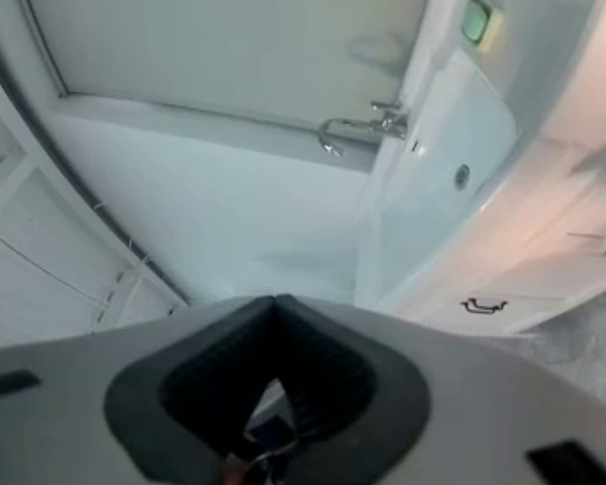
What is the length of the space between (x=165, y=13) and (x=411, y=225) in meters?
1.147

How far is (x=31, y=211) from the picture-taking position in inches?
54.13

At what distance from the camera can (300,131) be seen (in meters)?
1.029

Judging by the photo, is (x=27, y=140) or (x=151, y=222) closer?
(x=27, y=140)

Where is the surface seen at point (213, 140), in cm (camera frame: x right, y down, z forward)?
(-36.4, -40.4, 99.1)

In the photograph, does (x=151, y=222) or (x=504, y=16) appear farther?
(x=151, y=222)

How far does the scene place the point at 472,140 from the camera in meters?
0.611

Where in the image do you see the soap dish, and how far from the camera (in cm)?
[477,23], 32.2 cm

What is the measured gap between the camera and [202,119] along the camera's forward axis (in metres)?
1.022

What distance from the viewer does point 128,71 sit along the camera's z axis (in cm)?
87.6

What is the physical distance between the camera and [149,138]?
1037mm

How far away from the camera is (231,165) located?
1097 mm

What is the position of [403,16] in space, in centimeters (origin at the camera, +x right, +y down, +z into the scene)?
(31.3, -61.4, 56.9)

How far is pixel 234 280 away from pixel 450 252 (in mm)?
2508

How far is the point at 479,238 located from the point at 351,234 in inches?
40.58

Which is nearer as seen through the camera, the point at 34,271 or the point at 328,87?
the point at 328,87

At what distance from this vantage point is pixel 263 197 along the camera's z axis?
49.94 inches

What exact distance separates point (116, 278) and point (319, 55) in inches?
123.15
